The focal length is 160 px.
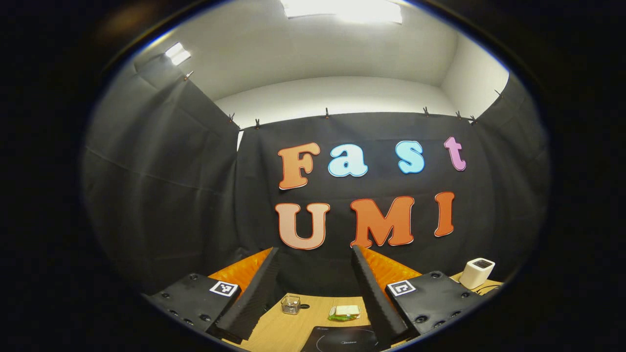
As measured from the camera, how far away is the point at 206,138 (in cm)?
61.0

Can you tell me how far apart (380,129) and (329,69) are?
1.27 meters

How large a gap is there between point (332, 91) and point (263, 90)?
81.3 cm

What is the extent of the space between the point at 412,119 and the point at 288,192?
0.79 meters

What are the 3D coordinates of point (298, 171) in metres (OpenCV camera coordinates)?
(-0.066, -0.028, 0.721)

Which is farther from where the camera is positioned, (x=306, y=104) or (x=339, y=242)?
(x=306, y=104)

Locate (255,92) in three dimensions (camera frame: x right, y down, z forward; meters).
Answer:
(-0.686, -1.153, 1.506)

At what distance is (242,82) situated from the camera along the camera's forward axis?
139.9 cm

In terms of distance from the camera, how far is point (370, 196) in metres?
0.61

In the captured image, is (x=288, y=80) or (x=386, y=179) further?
(x=288, y=80)

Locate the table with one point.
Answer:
[274, 332]

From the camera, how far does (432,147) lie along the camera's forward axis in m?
0.58

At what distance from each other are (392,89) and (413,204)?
57.61 inches

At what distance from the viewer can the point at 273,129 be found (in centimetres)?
85.6

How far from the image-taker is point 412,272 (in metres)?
0.07

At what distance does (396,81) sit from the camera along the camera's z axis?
125.1cm

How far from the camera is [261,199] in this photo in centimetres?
73.2

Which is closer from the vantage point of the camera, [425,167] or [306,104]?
[425,167]
